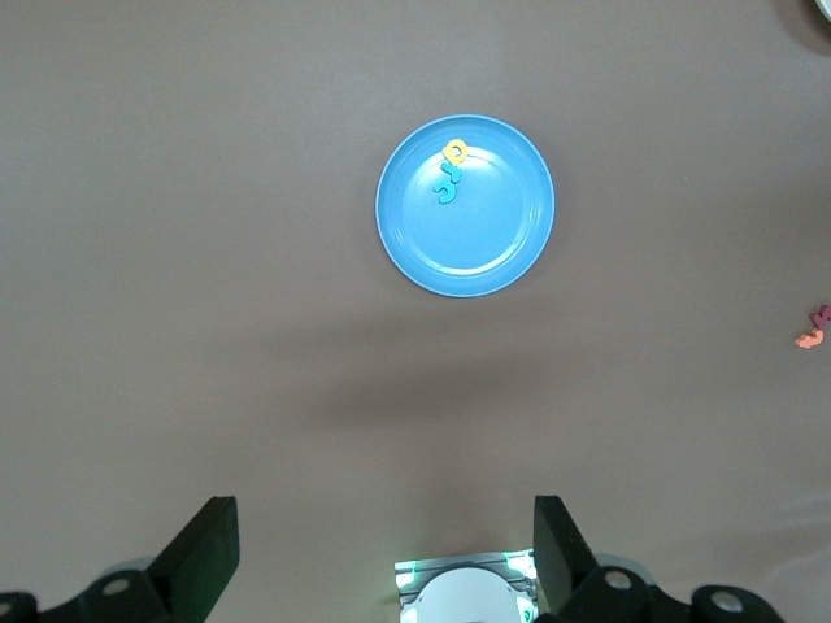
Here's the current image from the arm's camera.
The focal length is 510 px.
1. up or down, gripper frame, gripper line to the blue plate near 469,245, how far
I need it in centimetres.
Up: 10.7 centimetres
2. Would moving the gripper 34 centimetres in its pointing direction leave it still before the blue plate near 469,245? Yes or no?
Yes
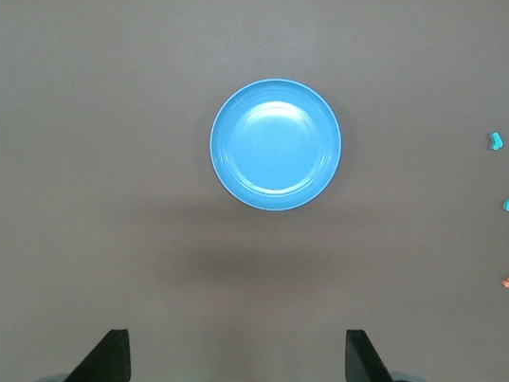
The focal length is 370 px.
3. up or down, gripper frame, gripper line to the blue plate near 276,135, how far
I need it in centimetres.
Up: 12.4 centimetres
4. Would moving the gripper 100 centimetres in its pointing direction leave it still before the blue plate near 276,135? Yes or no?
No
